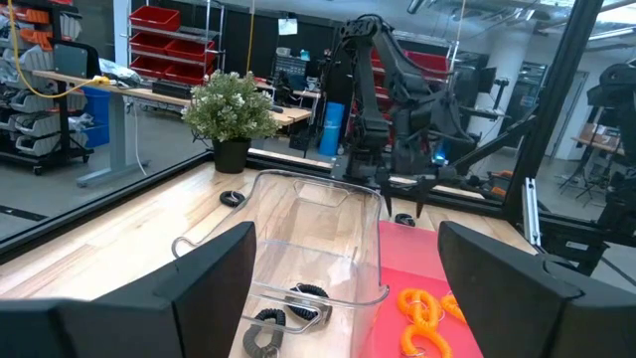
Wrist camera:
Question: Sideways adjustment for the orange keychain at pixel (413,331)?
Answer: 9.0 cm to the right

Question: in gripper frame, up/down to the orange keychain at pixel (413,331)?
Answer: 21.4 cm down

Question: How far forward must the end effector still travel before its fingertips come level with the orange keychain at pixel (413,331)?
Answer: About 17.4 cm

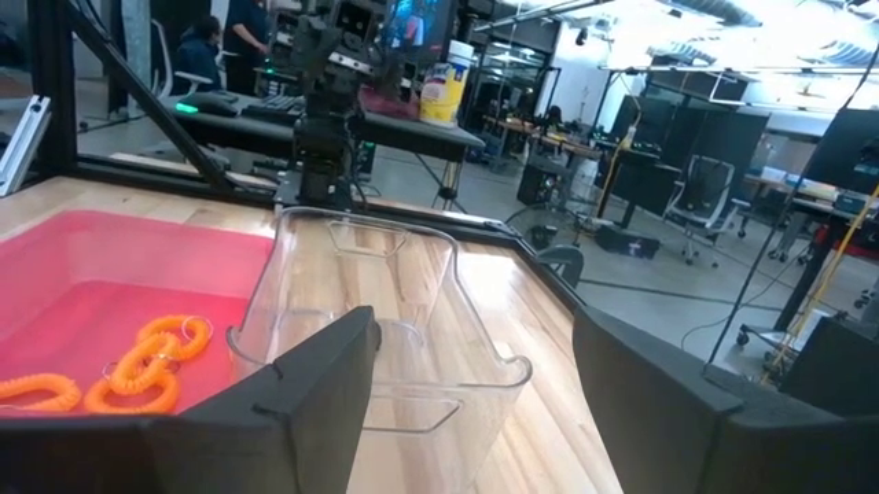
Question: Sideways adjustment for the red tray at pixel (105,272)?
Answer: 32.1 cm to the left

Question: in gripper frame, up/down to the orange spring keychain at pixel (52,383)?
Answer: 12.5 cm down

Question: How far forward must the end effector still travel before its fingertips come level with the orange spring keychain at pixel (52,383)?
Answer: About 13.9 cm

